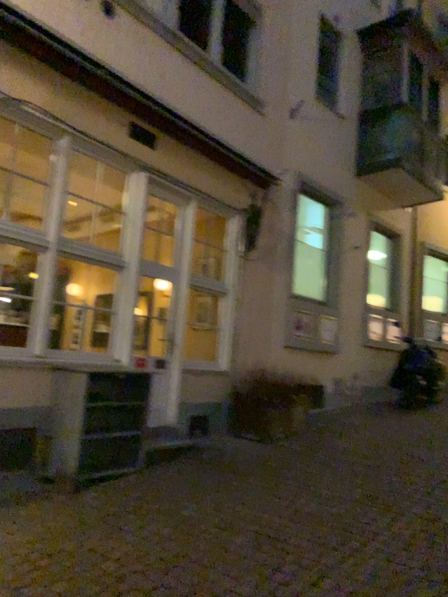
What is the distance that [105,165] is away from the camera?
482 cm

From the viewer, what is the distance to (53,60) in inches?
162

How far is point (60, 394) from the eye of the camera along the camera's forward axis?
404 cm

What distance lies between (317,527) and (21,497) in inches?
82.2

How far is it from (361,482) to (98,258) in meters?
3.03

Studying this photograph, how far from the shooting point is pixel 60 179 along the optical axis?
439cm

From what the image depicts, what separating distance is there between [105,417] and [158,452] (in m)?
0.64

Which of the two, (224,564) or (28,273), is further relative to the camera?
(28,273)

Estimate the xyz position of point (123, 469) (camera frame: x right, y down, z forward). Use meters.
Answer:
(-0.87, 1.54, 4.35)

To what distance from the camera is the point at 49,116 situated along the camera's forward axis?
13.7ft

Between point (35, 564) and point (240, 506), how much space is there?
1.49 meters

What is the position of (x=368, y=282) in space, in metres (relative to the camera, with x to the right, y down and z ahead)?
(1.22, -0.08, 4.18)

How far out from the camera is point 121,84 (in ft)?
14.6

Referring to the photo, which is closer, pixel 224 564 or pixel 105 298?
pixel 224 564

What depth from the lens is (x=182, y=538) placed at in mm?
3037

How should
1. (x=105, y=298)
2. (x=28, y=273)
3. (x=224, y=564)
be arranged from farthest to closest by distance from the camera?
(x=105, y=298) → (x=28, y=273) → (x=224, y=564)

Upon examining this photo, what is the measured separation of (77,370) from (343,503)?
2325 mm

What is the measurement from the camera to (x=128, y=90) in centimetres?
453

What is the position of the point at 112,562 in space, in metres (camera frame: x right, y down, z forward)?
(-0.60, 1.47, 2.70)

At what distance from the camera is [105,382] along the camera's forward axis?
449 centimetres

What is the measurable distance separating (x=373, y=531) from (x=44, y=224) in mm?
3461

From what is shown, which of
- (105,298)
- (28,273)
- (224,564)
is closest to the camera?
(224,564)
